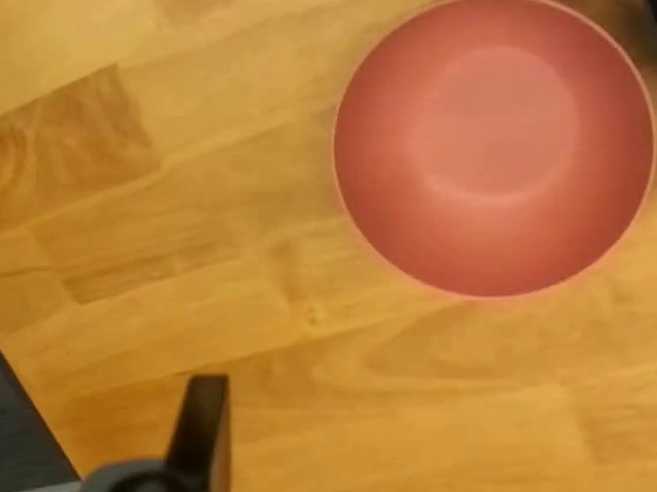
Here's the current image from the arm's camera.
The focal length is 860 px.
(1) Right or left? Which way must the brown bowl at <493, 142> be moved for it to appear horizontally centred in the photo?
Solution: left
(2) Would the brown bowl at <493, 142> be narrow enough for fingers opened to 5 inches? (Y/N)
Solution: N
